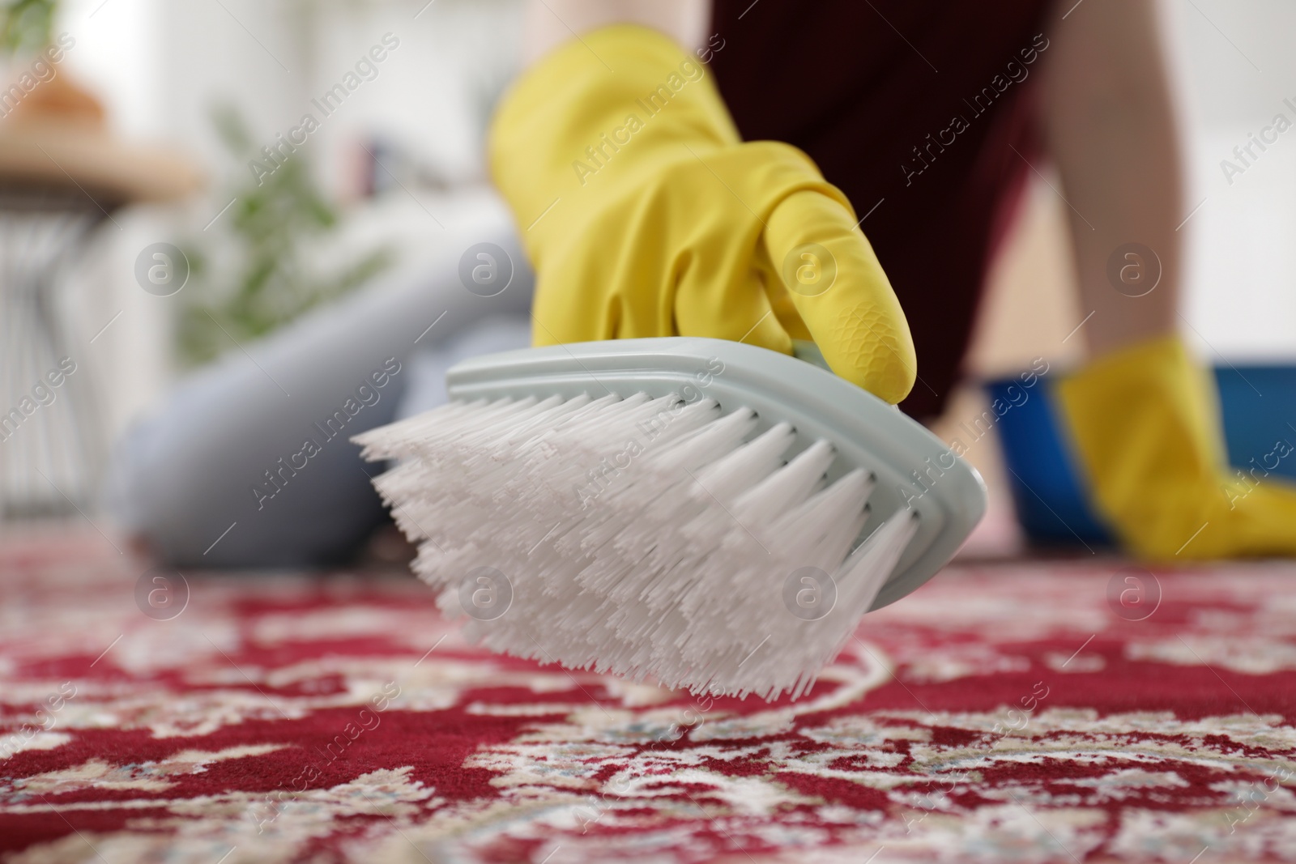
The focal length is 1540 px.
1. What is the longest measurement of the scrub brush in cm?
14
